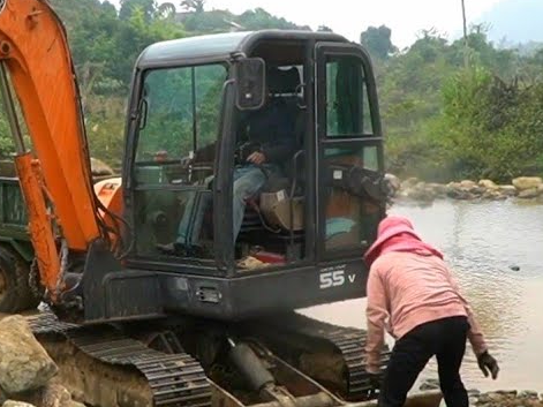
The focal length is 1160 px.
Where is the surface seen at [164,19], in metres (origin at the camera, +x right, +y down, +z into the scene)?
(-4.34, -7.44, 47.17)

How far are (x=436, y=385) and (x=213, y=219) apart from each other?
2168 mm

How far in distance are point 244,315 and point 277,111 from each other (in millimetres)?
1316

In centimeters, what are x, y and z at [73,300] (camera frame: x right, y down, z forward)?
(-128, 63, 745)

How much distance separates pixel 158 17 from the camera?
48835 millimetres

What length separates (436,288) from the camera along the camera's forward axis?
212 inches

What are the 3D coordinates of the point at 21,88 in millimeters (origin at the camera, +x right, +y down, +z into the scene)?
(-1612, -753, 7415)

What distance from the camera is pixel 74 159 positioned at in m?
7.53

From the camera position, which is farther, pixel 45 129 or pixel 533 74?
pixel 533 74

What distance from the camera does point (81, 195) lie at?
7.51 meters

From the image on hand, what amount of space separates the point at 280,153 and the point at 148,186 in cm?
86

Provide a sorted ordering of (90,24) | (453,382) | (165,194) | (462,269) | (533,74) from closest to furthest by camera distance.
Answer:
(453,382)
(165,194)
(462,269)
(533,74)
(90,24)

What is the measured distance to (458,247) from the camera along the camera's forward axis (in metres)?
15.5

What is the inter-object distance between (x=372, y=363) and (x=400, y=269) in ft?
1.48

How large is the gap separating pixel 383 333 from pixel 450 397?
42cm

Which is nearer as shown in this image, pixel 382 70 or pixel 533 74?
pixel 533 74

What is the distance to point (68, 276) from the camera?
758 centimetres

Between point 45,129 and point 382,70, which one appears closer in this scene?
point 45,129

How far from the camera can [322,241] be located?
7394 millimetres

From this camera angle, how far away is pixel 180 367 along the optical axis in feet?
22.3

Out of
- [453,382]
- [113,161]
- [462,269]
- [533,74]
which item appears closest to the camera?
[453,382]

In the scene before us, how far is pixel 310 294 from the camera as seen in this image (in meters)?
7.34

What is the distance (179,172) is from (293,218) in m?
0.77
